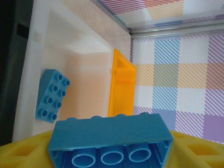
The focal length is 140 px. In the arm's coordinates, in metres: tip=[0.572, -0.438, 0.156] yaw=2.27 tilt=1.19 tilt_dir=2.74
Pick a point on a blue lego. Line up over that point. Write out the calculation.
Blue lego: at (110, 136)
Spot straight below the gripper: (111, 136)
Offset right in the picture ~ -0.019 m
Offset up in the picture ~ 0.008 m
Picture right, in the arm's axes = (cos(yaw), sin(yaw)) = (cos(2.27), sin(2.27)) = (-0.644, 0.765)
Picture up, in the arm's axes = (-sin(yaw), cos(yaw)) = (-0.765, -0.644)
Move = offset right * picture right + offset up * picture up = -0.019 * (-0.644, 0.765) + 0.008 * (-0.765, -0.644) = (0.006, -0.020) m
Goal = tip + move = (0.572, -0.438) + (0.006, -0.020) = (0.578, -0.458) m
Length of the move = sqrt(0.006**2 + (-0.020)**2) = 0.021 m
Lined up before moving (within 0.02 m)? 0.021 >= 0.02, so no
